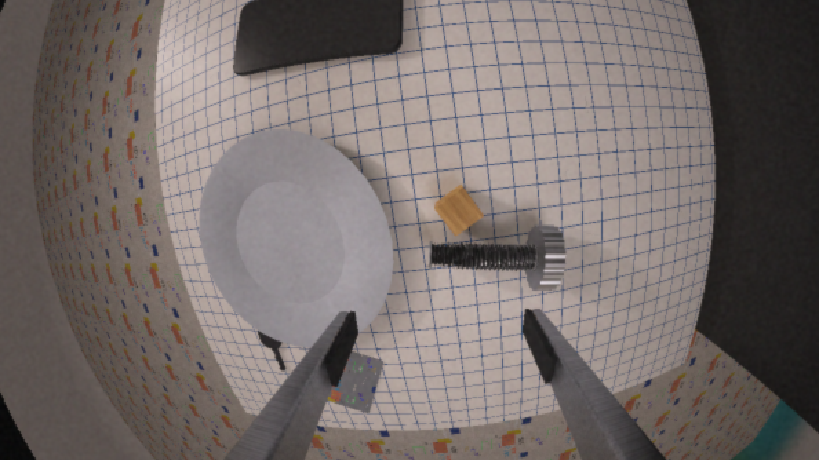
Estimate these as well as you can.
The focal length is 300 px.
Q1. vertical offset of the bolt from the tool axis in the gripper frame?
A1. Up: 0.1 inches

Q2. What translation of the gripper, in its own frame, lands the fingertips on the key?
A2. Left: 6.6 inches, then down: 4.5 inches, then forward: 4.1 inches

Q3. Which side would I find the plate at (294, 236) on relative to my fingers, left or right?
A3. Left

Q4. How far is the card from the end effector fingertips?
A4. 7.9 inches

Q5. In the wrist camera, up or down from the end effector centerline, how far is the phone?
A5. Up: 7.0 inches

